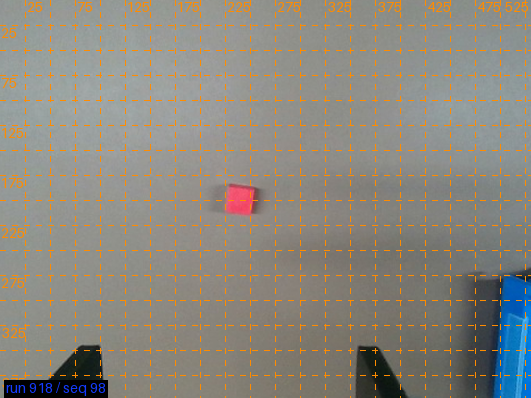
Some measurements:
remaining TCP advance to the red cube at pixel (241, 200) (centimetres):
41
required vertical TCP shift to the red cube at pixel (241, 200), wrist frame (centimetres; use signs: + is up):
4
